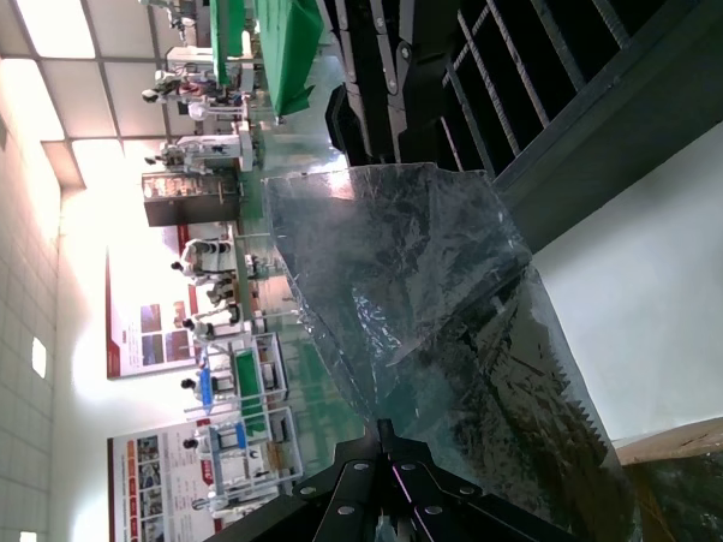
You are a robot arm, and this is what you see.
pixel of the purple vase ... not in frame
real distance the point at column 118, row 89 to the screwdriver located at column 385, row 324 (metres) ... can't see any screwdriver
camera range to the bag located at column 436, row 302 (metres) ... 0.19
